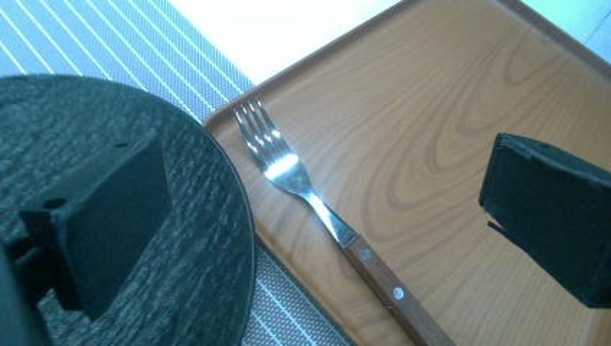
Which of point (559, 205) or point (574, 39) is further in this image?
point (574, 39)

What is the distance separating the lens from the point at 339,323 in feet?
0.531

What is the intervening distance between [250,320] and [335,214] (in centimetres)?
7.4

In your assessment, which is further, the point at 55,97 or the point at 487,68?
the point at 487,68

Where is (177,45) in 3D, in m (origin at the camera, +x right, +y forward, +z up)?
(-0.096, 0.234, 0.096)

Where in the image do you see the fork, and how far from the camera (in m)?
(303, 183), 0.192 m

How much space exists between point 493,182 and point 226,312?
0.120 metres

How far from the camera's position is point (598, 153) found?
0.267m

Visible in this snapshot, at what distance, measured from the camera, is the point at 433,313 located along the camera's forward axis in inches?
6.99

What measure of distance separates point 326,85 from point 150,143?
0.176 m

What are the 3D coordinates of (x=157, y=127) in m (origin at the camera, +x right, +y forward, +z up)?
(-0.085, 0.179, 0.026)

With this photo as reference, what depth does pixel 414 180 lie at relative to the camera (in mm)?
214

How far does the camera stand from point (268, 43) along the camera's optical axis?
0.819 ft

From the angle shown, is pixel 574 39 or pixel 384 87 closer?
pixel 384 87

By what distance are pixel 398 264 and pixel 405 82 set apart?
0.484ft

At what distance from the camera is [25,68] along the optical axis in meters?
0.201

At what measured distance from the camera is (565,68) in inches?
12.40

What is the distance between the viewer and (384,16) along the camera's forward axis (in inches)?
11.04
